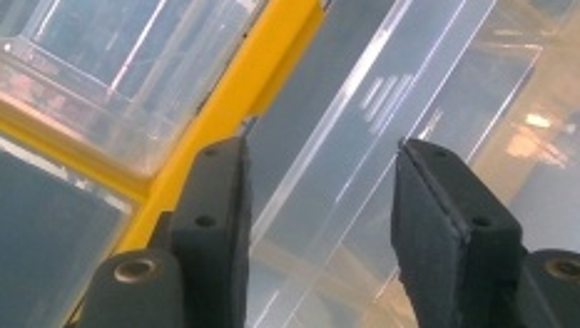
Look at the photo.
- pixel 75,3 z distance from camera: 16 centimetres
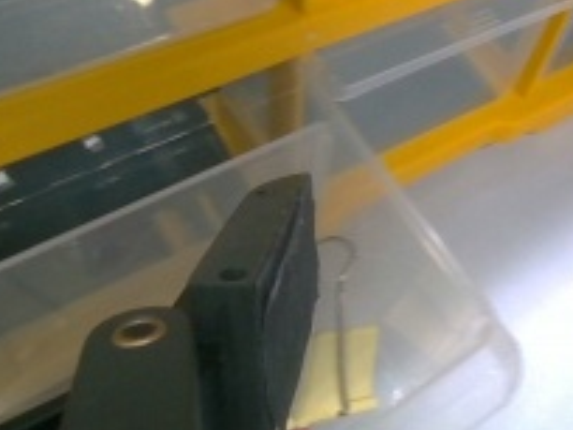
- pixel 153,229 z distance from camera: 15 centimetres
